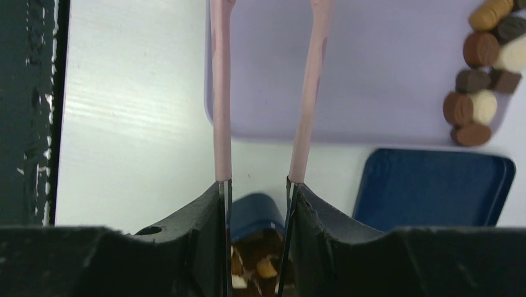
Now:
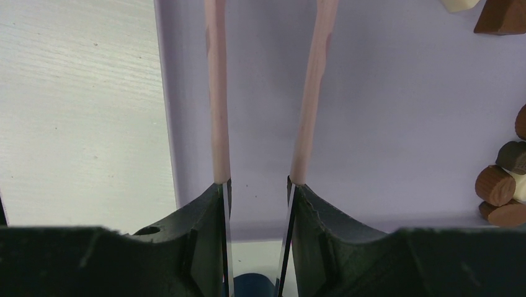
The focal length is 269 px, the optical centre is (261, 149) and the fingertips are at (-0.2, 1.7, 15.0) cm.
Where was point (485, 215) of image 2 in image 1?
[454, 138]
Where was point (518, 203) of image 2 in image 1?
[478, 125]
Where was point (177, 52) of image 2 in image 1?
out of view
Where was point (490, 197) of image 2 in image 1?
[455, 119]
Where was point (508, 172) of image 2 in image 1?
[465, 93]
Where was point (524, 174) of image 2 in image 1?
[477, 94]
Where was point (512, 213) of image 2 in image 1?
[474, 133]
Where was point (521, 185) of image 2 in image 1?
[479, 104]
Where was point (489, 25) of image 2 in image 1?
out of view
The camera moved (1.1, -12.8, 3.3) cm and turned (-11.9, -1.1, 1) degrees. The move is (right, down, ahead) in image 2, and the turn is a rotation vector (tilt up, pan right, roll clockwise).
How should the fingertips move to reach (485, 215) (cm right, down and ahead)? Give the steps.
Same point in image 1: (454, 138)
Lens distortion: small
With the camera's turn undone = (454, 138) rotated by (11.9, 1.1, -1) degrees = (468, 77)
Parallax in y = 77 − 215 = -138 px
Pixels from centre = 77 − 149 = -72 px
Depth = (focal length × move down − pixels from centre × move ahead) ÷ parallax = (269 × (-12.8) − (-72) × 3.3) ÷ (-138) = (-3443.2 − (-237.6)) ÷ (-138) = -3205.6 ÷ (-138) = 23.2 cm
Right of the camera ≈ 19.5 cm
Down from the camera ≈ 5.8 cm
Offset = (right, down, depth) − fingertips = (19.5, 5.8, 23.2) − (-0.2, 1.7, 15.0) = (19.7, 4.1, 8.2) cm
Is that point where the fingertips would close? no
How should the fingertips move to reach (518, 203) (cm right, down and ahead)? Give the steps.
Same point in image 1: (478, 125)
Lens distortion: small
With the camera's turn undone = (478, 125) rotated by (11.9, 1.1, -1) degrees = (495, 62)
Parallax in y = 62 − 203 = -141 px
Pixels from centre = 62 − 149 = -87 px
Depth = (focal length × move down − pixels from centre × move ahead) ÷ parallax = (269 × (-12.8) − (-87) × 3.3) ÷ (-141) = (-3443.2 − (-287.1)) ÷ (-141) = -3156.1 ÷ (-141) = 22.4 cm
Right of the camera ≈ 21.6 cm
Down from the camera ≈ 4.6 cm
Offset = (right, down, depth) − fingertips = (21.6, 4.6, 22.4) − (-0.2, 1.7, 15.0) = (21.8, 2.9, 7.4) cm
Is that point where the fingertips would close? no
